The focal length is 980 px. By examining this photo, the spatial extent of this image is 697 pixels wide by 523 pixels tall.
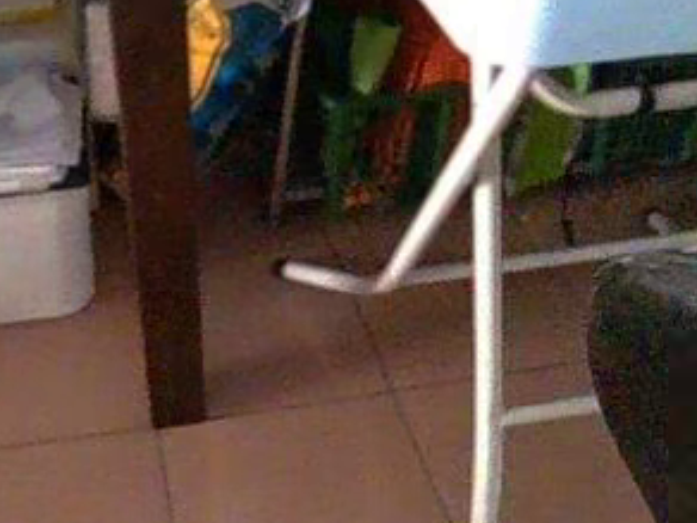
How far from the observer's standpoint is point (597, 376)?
0.111m

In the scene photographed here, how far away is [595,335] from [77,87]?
1.133 metres

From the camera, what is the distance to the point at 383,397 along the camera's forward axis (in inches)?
44.86

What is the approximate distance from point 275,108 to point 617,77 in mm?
494

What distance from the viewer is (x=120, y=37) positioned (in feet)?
2.490

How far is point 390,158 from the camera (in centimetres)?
128.0

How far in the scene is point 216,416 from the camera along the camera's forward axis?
1.103 m

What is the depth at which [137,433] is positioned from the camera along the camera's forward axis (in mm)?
1075

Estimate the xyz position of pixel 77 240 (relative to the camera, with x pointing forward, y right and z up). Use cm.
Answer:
(113.5, -32.5, 2.6)

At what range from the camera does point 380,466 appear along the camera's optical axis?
41.90 inches

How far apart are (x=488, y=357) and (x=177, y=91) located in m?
0.373

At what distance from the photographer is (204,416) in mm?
1088

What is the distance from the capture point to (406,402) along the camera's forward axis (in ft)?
3.737

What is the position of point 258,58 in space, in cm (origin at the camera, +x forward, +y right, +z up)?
(108.1, -10.1, 23.0)

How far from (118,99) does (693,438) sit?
760 millimetres

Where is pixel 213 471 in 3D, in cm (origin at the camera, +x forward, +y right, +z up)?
(104.2, -14.6, -22.5)
